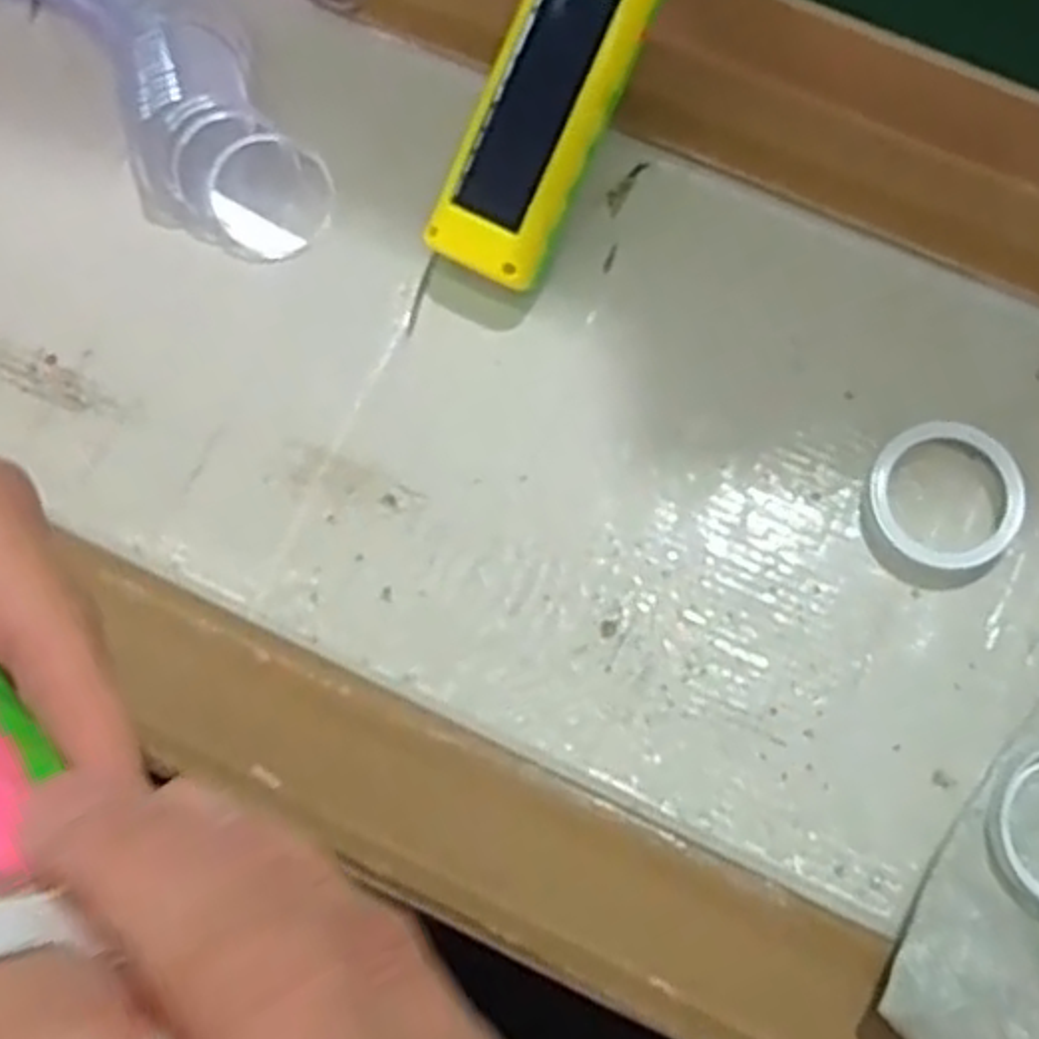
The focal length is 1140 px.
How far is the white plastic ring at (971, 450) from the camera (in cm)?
39.9
